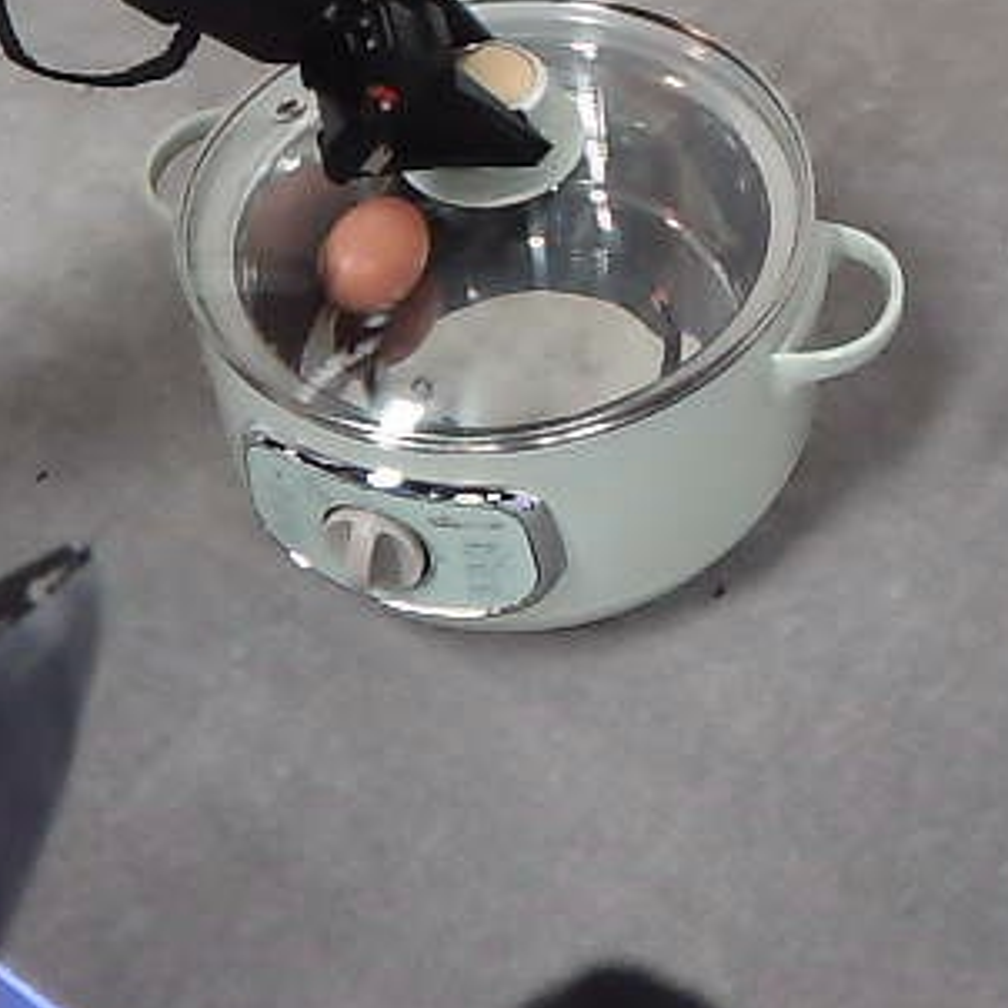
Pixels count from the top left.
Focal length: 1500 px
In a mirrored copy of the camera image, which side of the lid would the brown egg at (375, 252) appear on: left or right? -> right
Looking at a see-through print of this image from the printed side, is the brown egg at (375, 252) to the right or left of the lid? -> left
